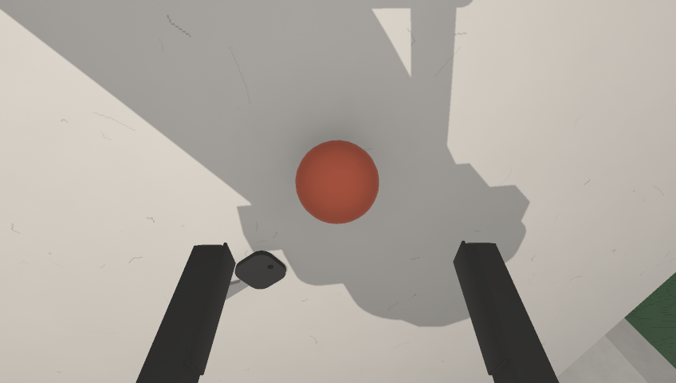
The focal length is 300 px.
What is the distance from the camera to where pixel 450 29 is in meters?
0.132

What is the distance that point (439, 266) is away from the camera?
22.1 cm

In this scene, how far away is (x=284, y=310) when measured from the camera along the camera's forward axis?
0.741 ft

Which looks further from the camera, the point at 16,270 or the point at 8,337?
the point at 8,337

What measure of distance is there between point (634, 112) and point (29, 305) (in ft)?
1.239

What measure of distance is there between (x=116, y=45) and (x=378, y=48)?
10.6 cm

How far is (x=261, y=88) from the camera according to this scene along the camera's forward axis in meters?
0.136

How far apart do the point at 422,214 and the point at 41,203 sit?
207 millimetres

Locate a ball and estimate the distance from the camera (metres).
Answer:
(337, 182), 0.125 metres

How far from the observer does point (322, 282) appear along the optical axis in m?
0.213

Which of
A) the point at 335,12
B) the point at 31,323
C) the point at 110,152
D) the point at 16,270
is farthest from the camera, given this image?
the point at 31,323

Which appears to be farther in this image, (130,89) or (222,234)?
(222,234)

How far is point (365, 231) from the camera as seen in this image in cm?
19.2

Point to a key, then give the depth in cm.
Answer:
(257, 272), 19.5 cm

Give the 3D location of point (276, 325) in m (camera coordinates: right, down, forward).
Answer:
(-0.048, 0.103, 0.234)

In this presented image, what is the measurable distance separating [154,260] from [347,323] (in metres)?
0.149

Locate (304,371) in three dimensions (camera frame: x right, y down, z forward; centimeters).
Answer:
(-3.0, 16.5, 27.8)

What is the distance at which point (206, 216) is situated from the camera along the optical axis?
0.560ft

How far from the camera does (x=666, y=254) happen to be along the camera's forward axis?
24.8 cm
